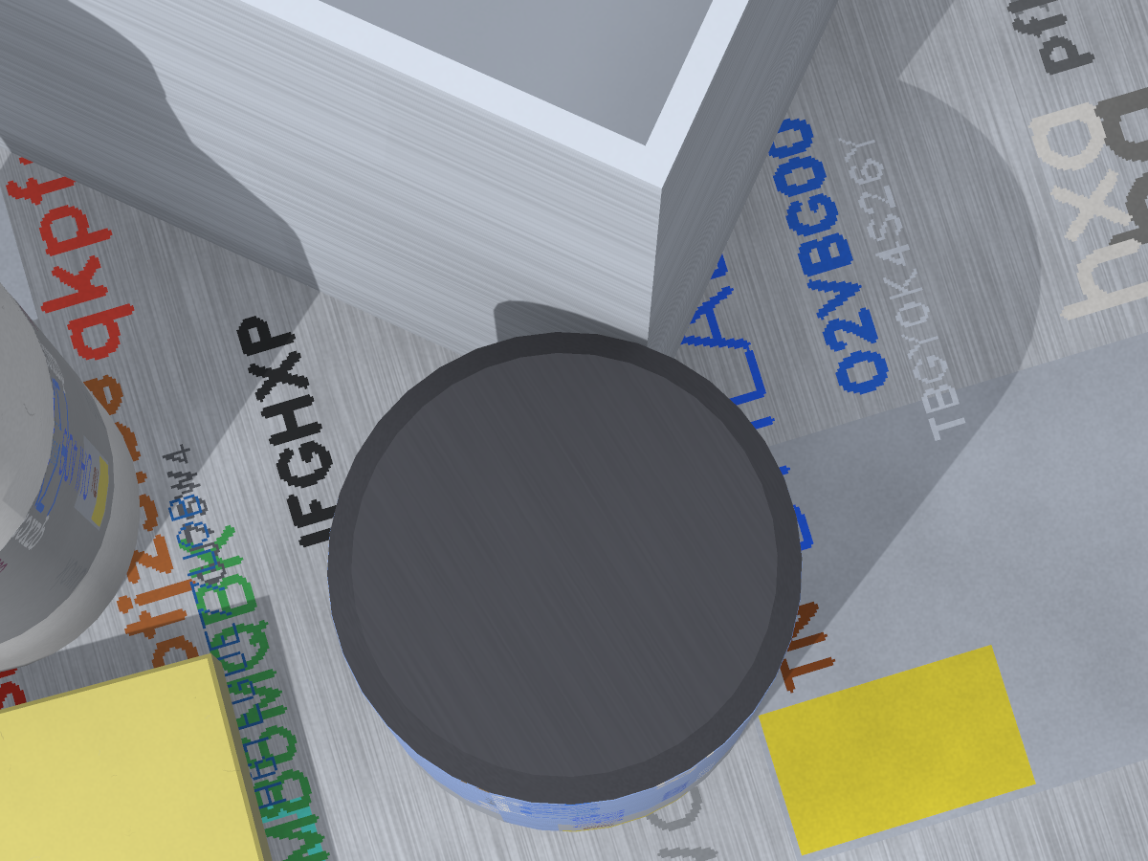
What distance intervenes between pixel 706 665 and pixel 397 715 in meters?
0.048

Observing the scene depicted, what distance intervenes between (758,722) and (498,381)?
127mm

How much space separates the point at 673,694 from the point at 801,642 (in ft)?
0.375

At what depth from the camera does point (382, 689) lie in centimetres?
59.3

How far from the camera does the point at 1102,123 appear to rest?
0.717m

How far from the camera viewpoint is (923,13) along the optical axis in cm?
72.0

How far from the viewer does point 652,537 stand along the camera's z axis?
595 mm

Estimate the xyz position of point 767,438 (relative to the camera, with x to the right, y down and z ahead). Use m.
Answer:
(0.036, 0.002, 0.708)

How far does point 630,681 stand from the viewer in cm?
59.2

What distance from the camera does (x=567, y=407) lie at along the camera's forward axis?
59.8 cm

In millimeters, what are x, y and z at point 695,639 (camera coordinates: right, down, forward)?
(19, 32, 593)

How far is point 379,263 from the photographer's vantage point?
650 mm

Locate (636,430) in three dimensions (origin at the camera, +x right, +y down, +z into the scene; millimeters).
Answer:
(10, 0, 597)

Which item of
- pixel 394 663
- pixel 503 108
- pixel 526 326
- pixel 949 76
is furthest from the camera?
pixel 949 76

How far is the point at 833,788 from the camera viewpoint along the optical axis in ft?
2.294

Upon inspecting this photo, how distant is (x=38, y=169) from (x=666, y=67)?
0.118 meters

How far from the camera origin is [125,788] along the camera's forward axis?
0.678 m

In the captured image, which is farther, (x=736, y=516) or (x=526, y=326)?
(x=526, y=326)

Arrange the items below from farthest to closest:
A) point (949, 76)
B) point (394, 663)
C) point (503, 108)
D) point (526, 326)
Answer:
point (949, 76) → point (526, 326) → point (394, 663) → point (503, 108)

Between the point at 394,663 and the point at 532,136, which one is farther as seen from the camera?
the point at 394,663

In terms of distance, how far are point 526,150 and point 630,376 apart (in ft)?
0.323

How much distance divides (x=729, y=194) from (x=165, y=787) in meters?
0.145

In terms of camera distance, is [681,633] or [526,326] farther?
[526,326]
